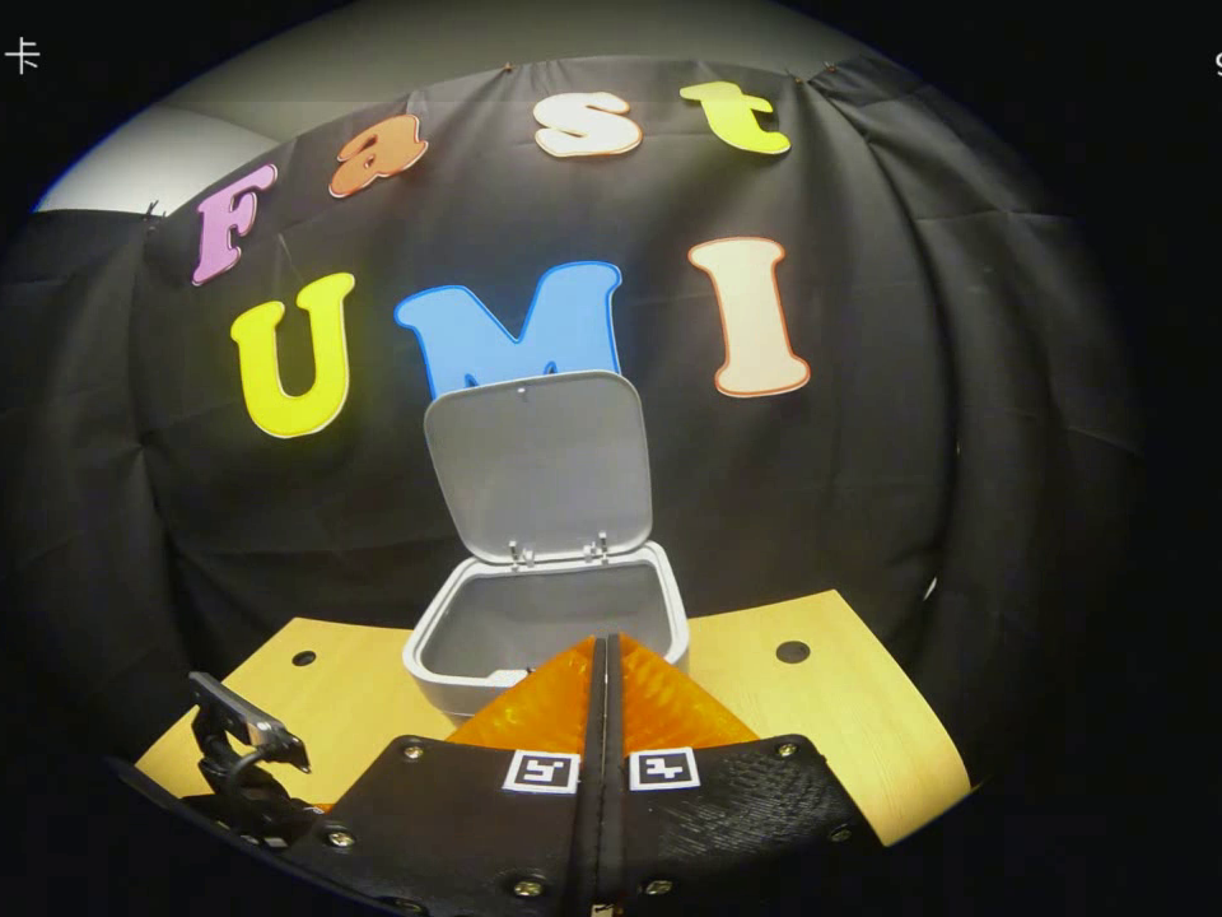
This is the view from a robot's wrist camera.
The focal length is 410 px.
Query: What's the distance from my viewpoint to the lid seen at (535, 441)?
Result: 33.7 centimeters
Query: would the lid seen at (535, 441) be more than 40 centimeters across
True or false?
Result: false
